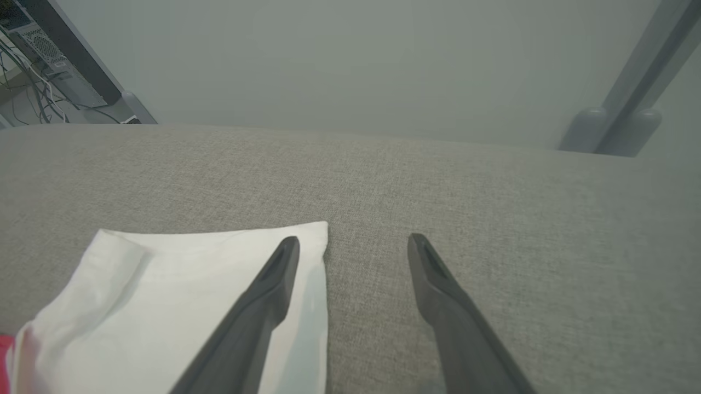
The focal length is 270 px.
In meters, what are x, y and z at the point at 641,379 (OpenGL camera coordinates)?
(0.119, -0.075, -0.102)

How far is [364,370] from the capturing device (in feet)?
0.38

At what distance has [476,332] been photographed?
0.217 feet

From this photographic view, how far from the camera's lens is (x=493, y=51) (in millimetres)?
328

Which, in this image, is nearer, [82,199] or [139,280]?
[139,280]

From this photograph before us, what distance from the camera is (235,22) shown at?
398 mm

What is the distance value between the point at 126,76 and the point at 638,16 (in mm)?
828

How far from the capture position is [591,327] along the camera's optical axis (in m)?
0.12

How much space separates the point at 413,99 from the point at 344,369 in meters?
0.38

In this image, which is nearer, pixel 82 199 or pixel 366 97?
pixel 82 199

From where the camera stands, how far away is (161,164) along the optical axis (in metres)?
0.25

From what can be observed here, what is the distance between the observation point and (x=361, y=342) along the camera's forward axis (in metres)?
0.12

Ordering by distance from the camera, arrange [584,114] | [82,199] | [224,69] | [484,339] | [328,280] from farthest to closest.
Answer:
[224,69], [584,114], [82,199], [328,280], [484,339]

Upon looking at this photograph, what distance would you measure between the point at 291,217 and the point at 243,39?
0.38 m

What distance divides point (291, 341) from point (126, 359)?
8.4 centimetres

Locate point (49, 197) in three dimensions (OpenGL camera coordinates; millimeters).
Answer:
(-280, -2, -239)

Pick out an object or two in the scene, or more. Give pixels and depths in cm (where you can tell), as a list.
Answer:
- vented box [41,41]
- slanted grey metal stand leg [618,109]: 32.9 cm

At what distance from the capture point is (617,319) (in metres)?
0.12
